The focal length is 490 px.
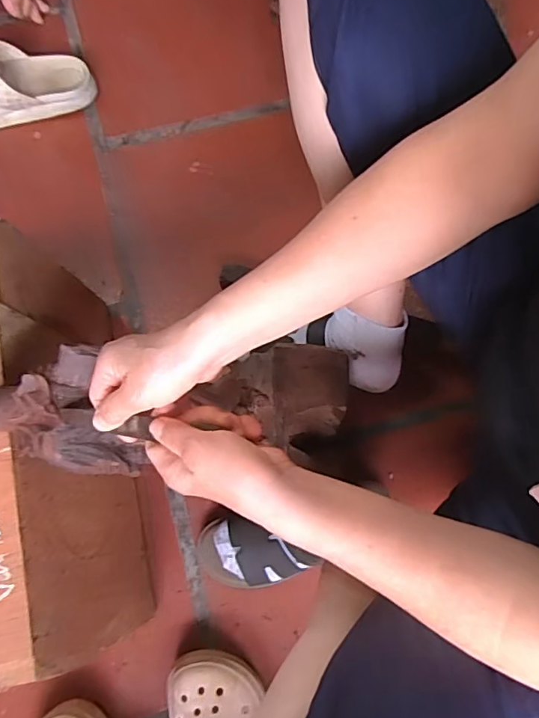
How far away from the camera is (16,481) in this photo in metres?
0.426

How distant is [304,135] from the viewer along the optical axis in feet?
1.388

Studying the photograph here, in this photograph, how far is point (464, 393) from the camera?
63.4cm

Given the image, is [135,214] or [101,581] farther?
[135,214]

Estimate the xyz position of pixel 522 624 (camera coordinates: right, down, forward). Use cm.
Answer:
(14.2, 14.9, 25.0)

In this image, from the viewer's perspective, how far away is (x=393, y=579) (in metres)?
0.289

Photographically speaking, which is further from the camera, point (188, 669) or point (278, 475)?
point (188, 669)

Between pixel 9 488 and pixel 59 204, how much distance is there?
508mm

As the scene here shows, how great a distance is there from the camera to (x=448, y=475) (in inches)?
23.75

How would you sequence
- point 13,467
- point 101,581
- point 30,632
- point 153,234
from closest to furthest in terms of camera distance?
1. point 30,632
2. point 13,467
3. point 101,581
4. point 153,234

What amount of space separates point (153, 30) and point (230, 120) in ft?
0.753

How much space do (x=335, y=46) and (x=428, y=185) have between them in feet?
0.423

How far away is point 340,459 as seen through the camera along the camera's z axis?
62.6 cm

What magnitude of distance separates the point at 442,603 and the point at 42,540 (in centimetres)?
33.4

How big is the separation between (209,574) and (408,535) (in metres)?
0.361

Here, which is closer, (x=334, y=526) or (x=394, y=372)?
(x=334, y=526)

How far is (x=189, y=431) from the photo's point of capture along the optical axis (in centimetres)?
35.4

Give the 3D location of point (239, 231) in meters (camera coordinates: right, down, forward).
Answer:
(-0.039, -0.180, 0.731)

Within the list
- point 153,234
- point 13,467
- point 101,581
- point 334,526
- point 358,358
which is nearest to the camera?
point 334,526

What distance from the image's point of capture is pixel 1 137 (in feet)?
2.629

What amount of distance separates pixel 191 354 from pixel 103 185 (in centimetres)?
49.8

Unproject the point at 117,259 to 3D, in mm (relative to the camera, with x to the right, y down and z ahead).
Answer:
(-210, -137, 735)

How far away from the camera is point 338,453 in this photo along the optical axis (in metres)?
0.629
